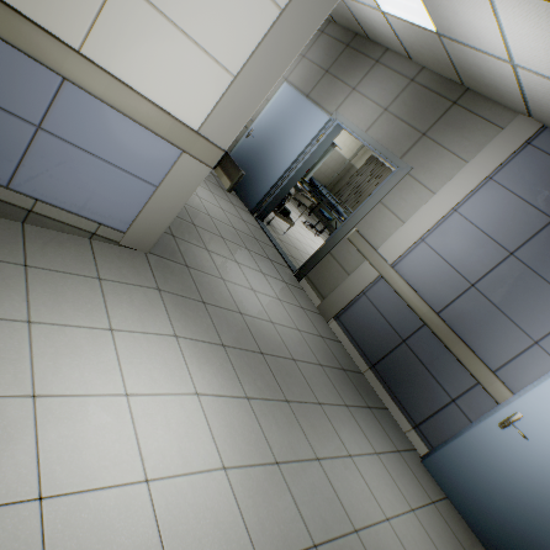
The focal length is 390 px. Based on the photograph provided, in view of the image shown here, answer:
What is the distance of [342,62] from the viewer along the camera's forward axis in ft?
22.3

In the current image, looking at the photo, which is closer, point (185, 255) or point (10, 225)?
point (10, 225)

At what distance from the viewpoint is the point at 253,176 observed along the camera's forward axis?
721 cm

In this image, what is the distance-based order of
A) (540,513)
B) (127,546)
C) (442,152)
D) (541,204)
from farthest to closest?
(442,152) → (541,204) → (540,513) → (127,546)

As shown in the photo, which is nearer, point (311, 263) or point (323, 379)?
point (323, 379)

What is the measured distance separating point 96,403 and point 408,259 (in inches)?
164

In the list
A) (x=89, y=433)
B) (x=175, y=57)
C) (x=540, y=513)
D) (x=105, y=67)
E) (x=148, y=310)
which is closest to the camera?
(x=89, y=433)

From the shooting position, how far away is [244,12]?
254cm

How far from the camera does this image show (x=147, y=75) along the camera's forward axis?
251 cm

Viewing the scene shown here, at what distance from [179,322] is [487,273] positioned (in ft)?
11.3

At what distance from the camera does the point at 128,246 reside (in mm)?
3306

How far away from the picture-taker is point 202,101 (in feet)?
9.18

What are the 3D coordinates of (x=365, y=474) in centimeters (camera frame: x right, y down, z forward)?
(73, 165, 335)

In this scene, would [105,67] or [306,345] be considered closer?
[105,67]

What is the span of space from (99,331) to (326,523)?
1906 millimetres

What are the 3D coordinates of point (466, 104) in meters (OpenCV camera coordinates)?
(2.36, -2.14, 5.27)

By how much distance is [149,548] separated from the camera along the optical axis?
1.69 meters

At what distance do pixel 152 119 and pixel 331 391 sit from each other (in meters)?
3.00

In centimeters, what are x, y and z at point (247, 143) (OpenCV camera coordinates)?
(-57, -249, 749)

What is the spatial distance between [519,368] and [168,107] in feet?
13.3

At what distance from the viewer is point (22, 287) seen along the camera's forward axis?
7.54 ft

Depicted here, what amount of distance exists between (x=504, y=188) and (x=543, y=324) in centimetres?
156

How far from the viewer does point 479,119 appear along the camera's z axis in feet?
16.8
